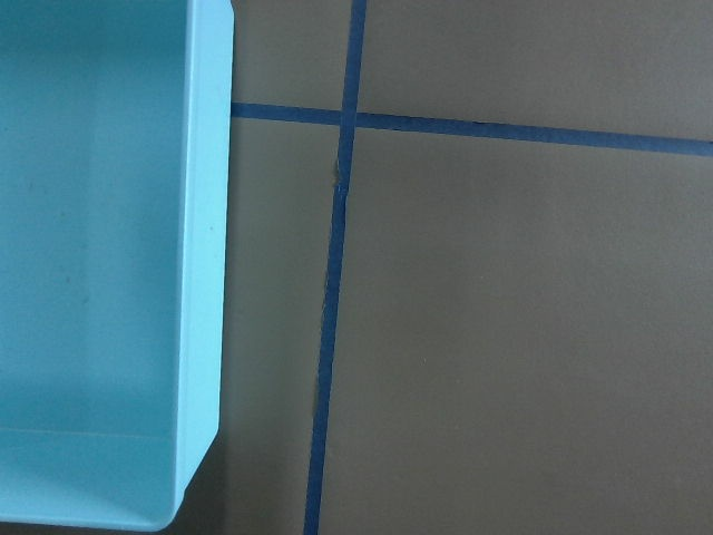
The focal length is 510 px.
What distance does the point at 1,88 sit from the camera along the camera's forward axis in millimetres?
358

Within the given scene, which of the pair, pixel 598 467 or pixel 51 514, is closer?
pixel 51 514

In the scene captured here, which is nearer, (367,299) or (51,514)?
(51,514)

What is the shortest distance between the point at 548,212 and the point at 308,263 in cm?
17.0

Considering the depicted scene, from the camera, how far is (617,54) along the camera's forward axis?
35.2 cm

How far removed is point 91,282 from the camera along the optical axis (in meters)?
0.360

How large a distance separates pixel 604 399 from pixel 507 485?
90mm

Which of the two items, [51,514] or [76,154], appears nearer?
[51,514]

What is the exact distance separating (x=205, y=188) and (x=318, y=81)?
11.9 centimetres

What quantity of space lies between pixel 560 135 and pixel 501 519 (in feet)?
0.888

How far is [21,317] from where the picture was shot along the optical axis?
0.362 metres

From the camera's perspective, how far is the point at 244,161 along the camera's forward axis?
359 millimetres

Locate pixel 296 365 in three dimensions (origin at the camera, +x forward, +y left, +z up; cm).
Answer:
(36.2, 4.3, -7.0)

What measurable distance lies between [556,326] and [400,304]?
0.357 ft

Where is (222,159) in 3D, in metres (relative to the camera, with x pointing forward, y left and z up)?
(0.336, 0.089, 0.069)

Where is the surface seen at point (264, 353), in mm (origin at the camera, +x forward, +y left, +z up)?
(362, 66, -62)

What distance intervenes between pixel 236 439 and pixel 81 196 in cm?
20.2

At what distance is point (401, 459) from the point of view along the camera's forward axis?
0.362 meters

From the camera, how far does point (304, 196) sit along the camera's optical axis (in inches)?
14.13

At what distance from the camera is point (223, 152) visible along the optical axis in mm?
336

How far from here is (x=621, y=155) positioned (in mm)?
353
